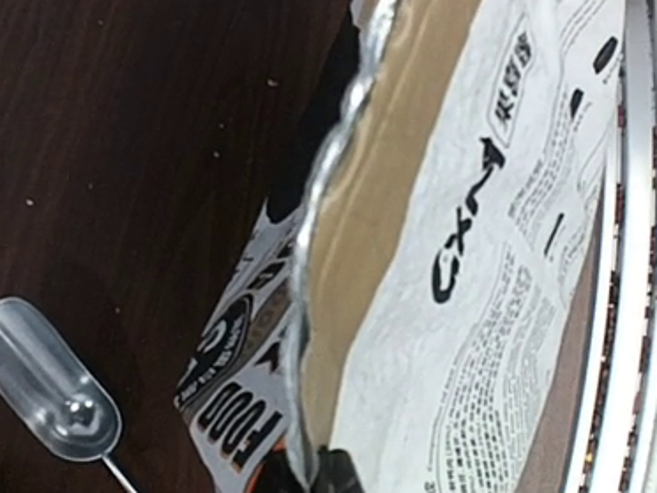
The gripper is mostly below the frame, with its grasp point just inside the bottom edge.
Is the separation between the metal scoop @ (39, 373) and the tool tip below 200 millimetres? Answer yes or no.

no

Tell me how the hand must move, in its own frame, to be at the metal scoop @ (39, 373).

166 millimetres to the left; 168 millimetres down; 189 millimetres forward

